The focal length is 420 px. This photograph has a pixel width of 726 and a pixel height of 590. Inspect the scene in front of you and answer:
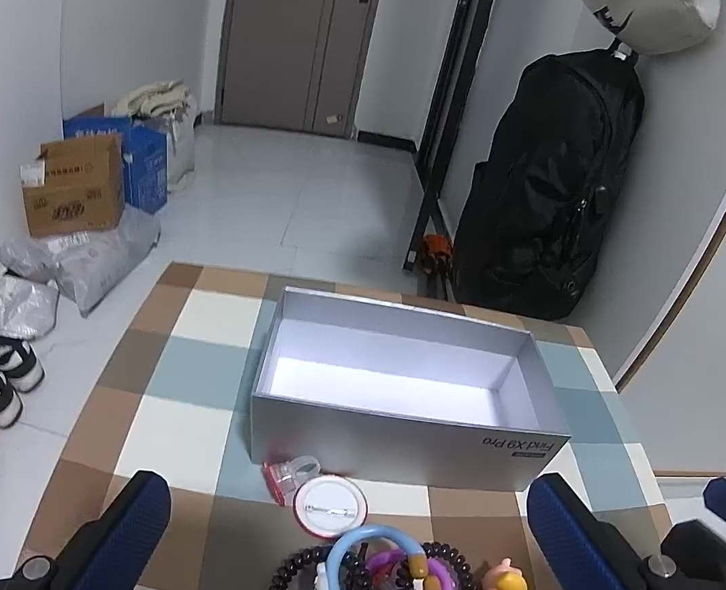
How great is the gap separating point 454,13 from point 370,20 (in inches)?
18.59

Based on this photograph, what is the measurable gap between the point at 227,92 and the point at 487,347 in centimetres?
249.3

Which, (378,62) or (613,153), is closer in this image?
(613,153)

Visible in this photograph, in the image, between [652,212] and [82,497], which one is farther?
[652,212]

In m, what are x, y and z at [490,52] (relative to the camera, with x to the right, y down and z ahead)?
(0.420, -0.822, 1.189)

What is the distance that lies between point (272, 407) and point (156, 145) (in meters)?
1.274

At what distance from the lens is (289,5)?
1.943 m

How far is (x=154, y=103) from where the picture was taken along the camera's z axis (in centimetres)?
116.7

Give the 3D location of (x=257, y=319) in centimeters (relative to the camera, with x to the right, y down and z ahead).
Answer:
(-8.6, 1.9, 33.5)

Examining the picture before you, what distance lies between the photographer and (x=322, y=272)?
118.6cm

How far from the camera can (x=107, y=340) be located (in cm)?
81.5

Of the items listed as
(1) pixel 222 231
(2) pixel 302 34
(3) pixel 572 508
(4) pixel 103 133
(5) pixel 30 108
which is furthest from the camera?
(2) pixel 302 34

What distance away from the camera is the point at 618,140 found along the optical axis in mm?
443

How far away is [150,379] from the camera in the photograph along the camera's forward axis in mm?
259

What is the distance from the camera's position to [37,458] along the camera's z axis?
0.548 m

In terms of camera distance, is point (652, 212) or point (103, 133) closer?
point (652, 212)

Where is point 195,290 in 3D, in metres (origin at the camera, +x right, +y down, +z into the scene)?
(-0.146, -0.007, 0.348)

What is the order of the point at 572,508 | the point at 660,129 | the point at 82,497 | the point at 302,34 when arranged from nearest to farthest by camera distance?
the point at 572,508 → the point at 82,497 → the point at 660,129 → the point at 302,34

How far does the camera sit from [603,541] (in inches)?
2.61

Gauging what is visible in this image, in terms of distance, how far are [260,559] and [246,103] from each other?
256.7cm

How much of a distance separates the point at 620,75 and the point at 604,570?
1.993 ft

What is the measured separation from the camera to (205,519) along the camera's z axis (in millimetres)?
189

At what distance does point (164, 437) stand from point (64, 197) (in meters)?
0.949
